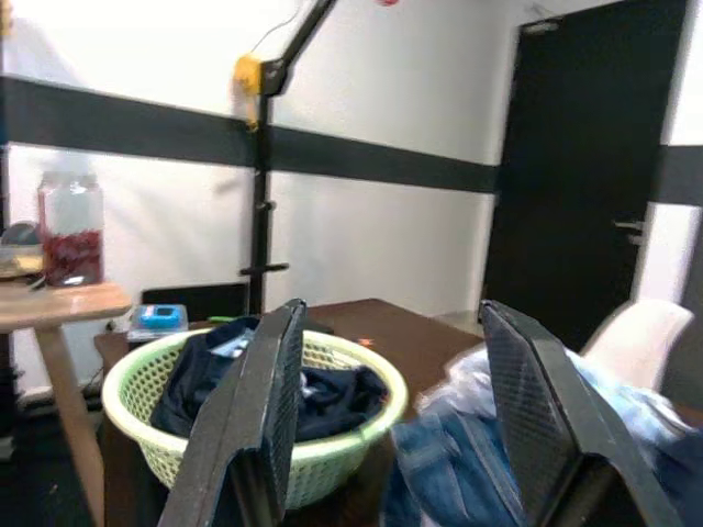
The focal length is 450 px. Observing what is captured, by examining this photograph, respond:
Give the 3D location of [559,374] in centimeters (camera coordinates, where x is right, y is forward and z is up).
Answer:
(3.8, 8.0, -2.2)

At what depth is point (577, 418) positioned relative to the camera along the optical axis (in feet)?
0.234

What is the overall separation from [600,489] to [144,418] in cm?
47.1

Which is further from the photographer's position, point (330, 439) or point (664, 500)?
point (330, 439)

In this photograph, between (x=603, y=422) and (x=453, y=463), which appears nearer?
(x=603, y=422)

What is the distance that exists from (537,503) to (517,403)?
0.018 meters

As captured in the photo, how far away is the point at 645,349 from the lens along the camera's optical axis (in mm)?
1071

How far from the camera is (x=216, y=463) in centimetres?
6.6

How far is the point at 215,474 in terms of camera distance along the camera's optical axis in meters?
0.065

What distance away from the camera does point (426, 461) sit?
0.333 metres

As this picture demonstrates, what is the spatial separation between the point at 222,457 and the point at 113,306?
0.865m

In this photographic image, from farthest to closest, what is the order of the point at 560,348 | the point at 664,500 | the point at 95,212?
the point at 95,212, the point at 560,348, the point at 664,500

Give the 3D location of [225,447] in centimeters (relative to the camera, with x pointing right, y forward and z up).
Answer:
(-2.0, 6.8, -3.0)

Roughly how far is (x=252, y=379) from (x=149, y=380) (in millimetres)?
470

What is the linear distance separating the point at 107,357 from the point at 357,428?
1.563ft

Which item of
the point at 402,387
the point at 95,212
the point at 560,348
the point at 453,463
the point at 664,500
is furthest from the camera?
the point at 95,212

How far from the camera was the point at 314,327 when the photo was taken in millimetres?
841

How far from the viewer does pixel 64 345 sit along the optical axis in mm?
825

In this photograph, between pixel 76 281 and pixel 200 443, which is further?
pixel 76 281

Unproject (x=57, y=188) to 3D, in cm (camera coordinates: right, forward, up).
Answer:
(-56.2, 84.4, 12.8)

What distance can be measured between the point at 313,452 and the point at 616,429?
0.310 metres

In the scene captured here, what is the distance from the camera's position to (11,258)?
889 millimetres

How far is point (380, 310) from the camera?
3.233ft
